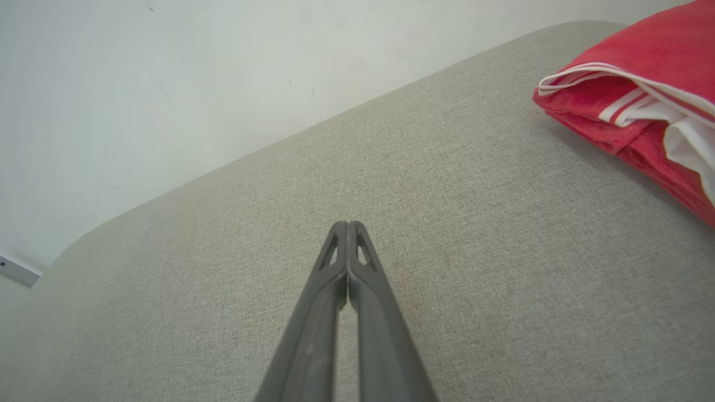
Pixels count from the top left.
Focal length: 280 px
The camera's distance to pixel [551, 34] comes out to 35.2 centimeters.
From the viewpoint of this photo, pixel [529, 283] is 14.9 centimeters away.
The segment joining pixel [595, 370] and pixel [529, 283] has a length of 4.6 centimeters.
The difference in camera distance, pixel [195, 138] minus pixel [595, 370], is 47.3 centimeters.
The direct distance between pixel [67, 259] and pixel [636, 280] works out to 71.0 centimeters.
The nearer to the camera, of pixel [414, 40] and pixel [636, 280], is pixel [636, 280].
The camera is separated from pixel [67, 259] by 44.5 centimeters.
